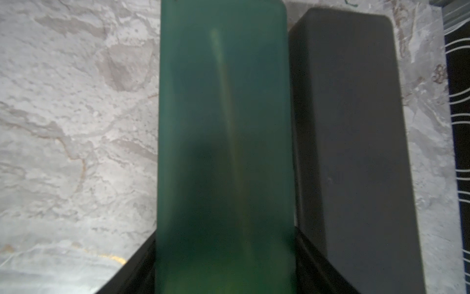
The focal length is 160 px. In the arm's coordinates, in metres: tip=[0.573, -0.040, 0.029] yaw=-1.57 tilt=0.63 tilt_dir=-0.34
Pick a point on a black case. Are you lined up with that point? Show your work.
Black case: at (350, 128)
Going straight down, the gripper lands at: (226, 232)
Gap right in the picture ≈ 0.070 m
Gap up in the picture ≈ 0.060 m
Picture right, in the arm's axes = (cos(yaw), sin(yaw)) = (cos(-1.57), sin(-1.57)) = (0.001, -1.000)
Picture up, in the arm's axes = (-sin(yaw), cos(yaw)) = (1.000, 0.001)
Move = gap right × picture right + gap up × picture up = 0.070 × (0.001, -1.000) + 0.060 × (1.000, 0.001) = (0.060, -0.070) m
New position = tip + move = (0.573, -0.040) + (0.060, -0.070) = (0.633, -0.110) m
Distance to move = √(0.060² + (-0.070)²) = 0.092 m
Lined up (within 0.02 m)? 0.092 ≥ 0.02, so no
